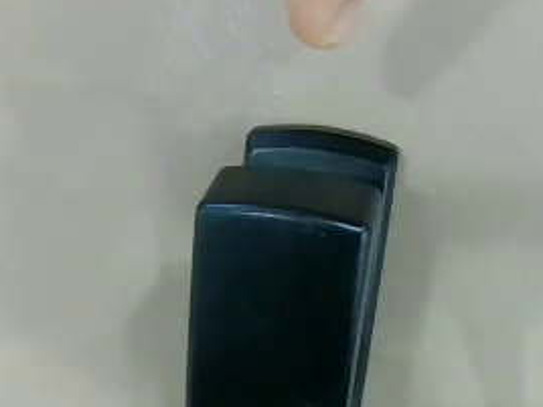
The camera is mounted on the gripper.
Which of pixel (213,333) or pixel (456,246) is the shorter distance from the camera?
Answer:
pixel (213,333)
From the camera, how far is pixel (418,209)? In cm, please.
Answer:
about 16.0 cm
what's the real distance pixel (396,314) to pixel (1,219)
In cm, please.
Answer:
about 10.0 cm
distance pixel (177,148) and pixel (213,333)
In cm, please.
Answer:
about 6.1 cm
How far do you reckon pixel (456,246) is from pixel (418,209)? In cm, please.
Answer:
about 1.2 cm
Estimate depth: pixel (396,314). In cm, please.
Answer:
about 16.4 cm
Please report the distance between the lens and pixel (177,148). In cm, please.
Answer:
about 16.7 cm
